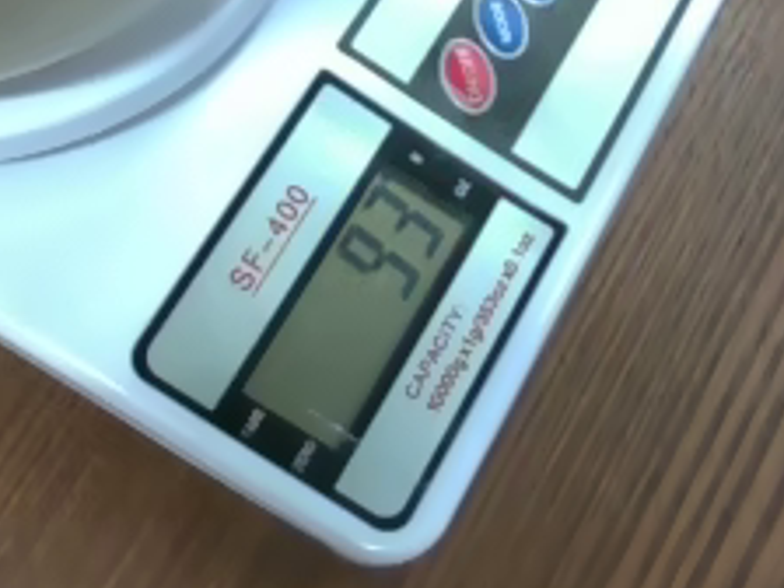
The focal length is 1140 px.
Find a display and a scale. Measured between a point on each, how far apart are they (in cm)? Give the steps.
Display: at (323, 362), depth ≈ 20.3 cm
Scale: at (267, 215), depth ≈ 20.8 cm
Difference in the image plane ≈ 2.8 cm
Depth difference = 20.8 − 20.3 = 0.5 cm
Distance = √(difference in the image plane² + depth difference²) = √(2.8² + 0.5²) = 2.8 cm
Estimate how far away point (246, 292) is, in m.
0.204
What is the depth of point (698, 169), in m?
0.244
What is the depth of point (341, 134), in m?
0.215
